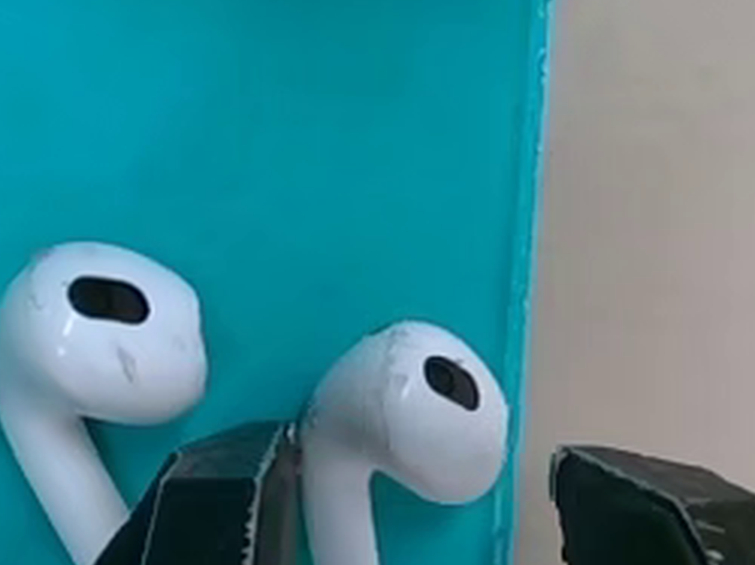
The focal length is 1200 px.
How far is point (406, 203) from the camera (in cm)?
12.6
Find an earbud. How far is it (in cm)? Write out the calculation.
Position in the image: (98, 327)
Edges: (24, 472), (153, 260)
Span in the image = sqrt((153 - 24)^2 + (472 - 260)^2) = 248 px
Real span ≈ 2.2 cm
Distance = focal length * real span / span in the image = 1200 * 2.2 / 248 = 10.6 cm
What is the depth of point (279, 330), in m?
0.12
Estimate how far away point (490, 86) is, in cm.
12.7
